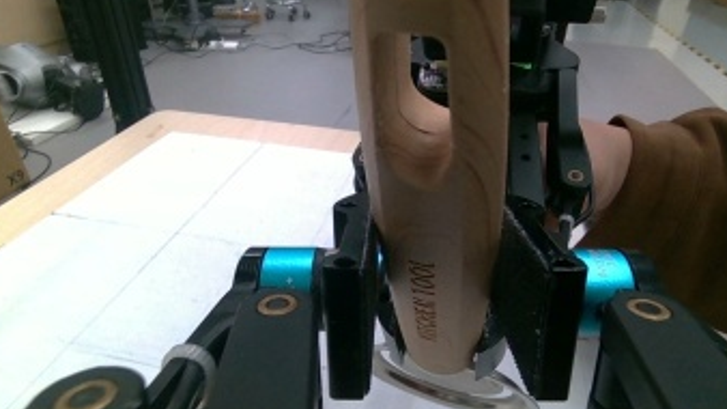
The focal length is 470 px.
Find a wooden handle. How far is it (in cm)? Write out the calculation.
Pixel: (444, 246)
Edge pixels: (366, 162), (504, 162)
Size in pixels = 504 - 366 = 138 px
True size: about 2.4 cm
Depth = focal length * true size / size in pixels = 470 * 2.4 / 138 = 8.2 cm
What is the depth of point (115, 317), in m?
0.34
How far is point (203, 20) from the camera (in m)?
3.46
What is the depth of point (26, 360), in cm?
30.5
